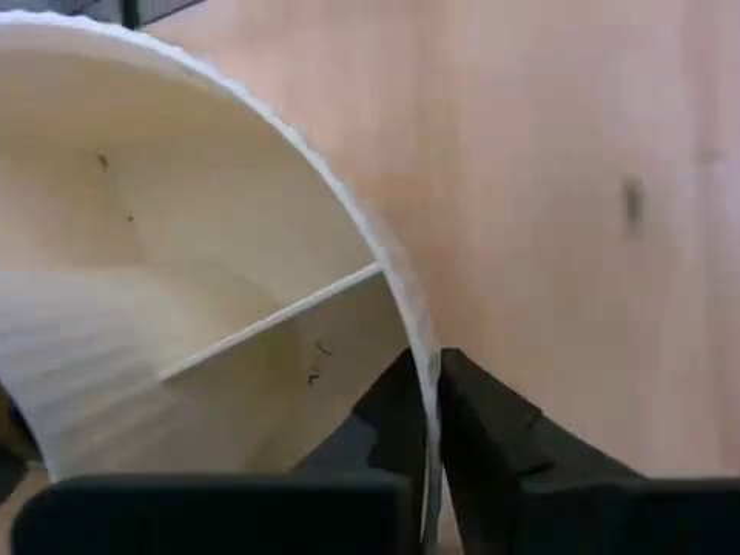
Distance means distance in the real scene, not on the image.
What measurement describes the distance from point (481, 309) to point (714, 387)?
13.6 centimetres

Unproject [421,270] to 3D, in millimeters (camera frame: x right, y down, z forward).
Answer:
(35, -5, 335)

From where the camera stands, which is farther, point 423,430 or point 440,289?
point 440,289

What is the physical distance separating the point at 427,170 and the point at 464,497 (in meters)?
0.27

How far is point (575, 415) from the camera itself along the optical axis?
0.989 ft

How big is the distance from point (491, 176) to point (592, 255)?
7.7 cm

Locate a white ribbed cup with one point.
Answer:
(221, 245)

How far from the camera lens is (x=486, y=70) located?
11.97 inches

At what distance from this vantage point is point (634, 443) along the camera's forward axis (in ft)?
0.94

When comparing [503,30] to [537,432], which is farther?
[503,30]

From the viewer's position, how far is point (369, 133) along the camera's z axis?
0.34m

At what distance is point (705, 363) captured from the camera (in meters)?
0.27

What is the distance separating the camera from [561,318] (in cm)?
29.9

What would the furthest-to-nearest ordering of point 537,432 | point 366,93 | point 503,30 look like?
point 366,93, point 503,30, point 537,432

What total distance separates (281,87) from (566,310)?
25.3cm

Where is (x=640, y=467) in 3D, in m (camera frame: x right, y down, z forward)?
(0.161, 0.113, 0.288)

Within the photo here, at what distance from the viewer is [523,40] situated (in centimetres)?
29.3

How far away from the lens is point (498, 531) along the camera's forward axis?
0.208ft
